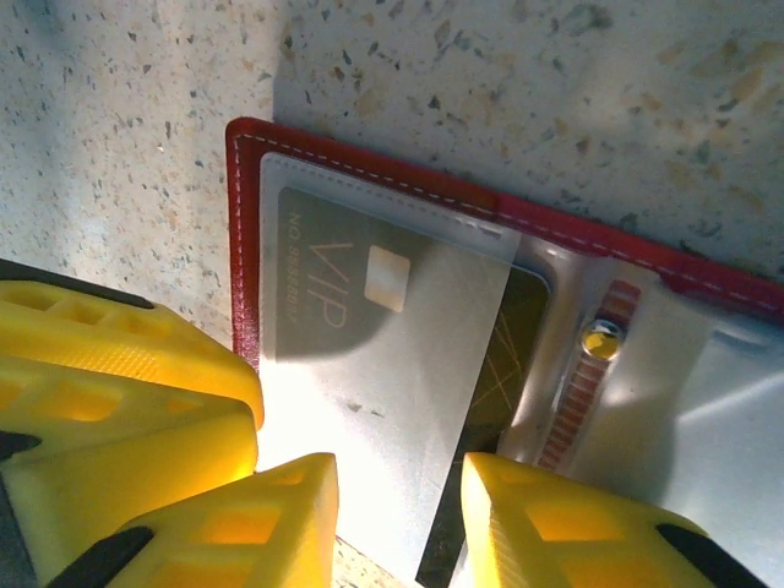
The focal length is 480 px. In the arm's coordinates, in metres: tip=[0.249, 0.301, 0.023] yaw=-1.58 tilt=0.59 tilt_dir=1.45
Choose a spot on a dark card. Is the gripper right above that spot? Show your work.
Dark card: at (515, 332)
Where the gripper would land: (423, 452)
Error right in the picture ≈ 0.018 m
Error up in the picture ≈ 0.032 m
Picture right, in the arm's axes = (cos(yaw), sin(yaw)) = (cos(-1.58), sin(-1.58)) = (-0.009, -1.000)
Picture up, in the arm's axes = (-sin(yaw), cos(yaw)) = (1.000, -0.009)
Move = error right · picture right + error up · picture up = 0.018 · (-0.009, -1.000) + 0.032 · (1.000, -0.009) = (0.032, -0.018) m
Target = tip + move = (0.249, 0.301) + (0.032, -0.018) = (0.281, 0.283) m
Length of the move = √(0.032² + (-0.018)²) = 0.037 m
Lined up (within 0.02 m)? 0.037 ≥ 0.02, so no
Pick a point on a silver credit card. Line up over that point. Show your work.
Silver credit card: at (392, 369)
Where the gripper would land: (423, 452)
Error right in the picture ≈ -0.006 m
Error up in the picture ≈ 0.018 m
Picture right, in the arm's axes = (cos(yaw), sin(yaw)) = (cos(-1.58), sin(-1.58)) = (-0.009, -1.000)
Picture up, in the arm's axes = (-sin(yaw), cos(yaw)) = (1.000, -0.009)
Move = error right · picture right + error up · picture up = -0.006 · (-0.009, -1.000) + 0.018 · (1.000, -0.009) = (0.018, 0.006) m
Target = tip + move = (0.249, 0.301) + (0.018, 0.006) = (0.267, 0.307) m
Length of the move = √(0.018² + 0.006²) = 0.019 m
Lined up before moving (within 0.02 m)? 0.019 < 0.02, so yes
